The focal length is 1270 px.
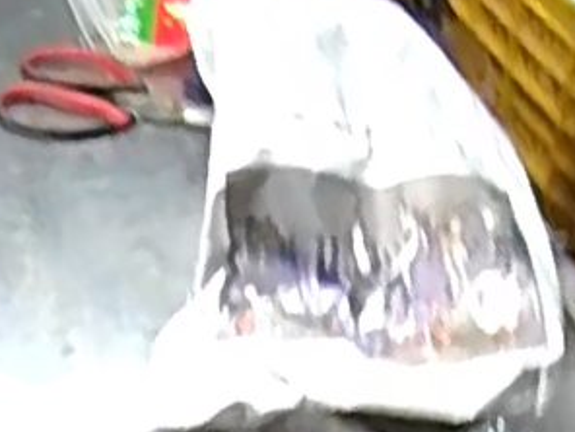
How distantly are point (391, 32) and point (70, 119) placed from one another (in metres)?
0.234

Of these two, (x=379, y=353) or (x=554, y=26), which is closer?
(x=379, y=353)

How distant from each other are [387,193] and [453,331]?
9.6 cm

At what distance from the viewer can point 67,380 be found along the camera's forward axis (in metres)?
0.709

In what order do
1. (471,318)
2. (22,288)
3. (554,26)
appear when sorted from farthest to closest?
(554,26), (22,288), (471,318)

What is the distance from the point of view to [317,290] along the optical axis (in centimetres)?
71.2

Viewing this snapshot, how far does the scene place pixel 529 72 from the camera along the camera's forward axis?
3.793 ft

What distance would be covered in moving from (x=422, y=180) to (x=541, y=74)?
45.4 centimetres

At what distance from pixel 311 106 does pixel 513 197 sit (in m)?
0.131

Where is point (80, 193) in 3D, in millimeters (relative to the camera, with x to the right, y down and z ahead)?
(-132, -14, 822)

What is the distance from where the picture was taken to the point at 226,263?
713 mm

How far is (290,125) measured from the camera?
29.02 inches

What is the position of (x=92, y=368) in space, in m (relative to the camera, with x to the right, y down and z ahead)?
(-0.109, 0.085, 0.715)

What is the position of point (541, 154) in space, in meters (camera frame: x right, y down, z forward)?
(0.240, -0.058, 1.196)

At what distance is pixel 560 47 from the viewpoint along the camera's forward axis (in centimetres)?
112.6

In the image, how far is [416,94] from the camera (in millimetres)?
768

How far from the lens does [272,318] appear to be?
69.7 centimetres

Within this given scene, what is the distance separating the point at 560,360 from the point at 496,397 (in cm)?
3.9

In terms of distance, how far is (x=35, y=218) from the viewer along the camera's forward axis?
0.798 metres

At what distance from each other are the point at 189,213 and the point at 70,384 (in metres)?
0.146

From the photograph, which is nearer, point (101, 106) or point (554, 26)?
point (101, 106)

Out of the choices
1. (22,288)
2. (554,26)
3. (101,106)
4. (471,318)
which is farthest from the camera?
(554,26)

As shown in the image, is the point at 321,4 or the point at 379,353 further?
the point at 321,4
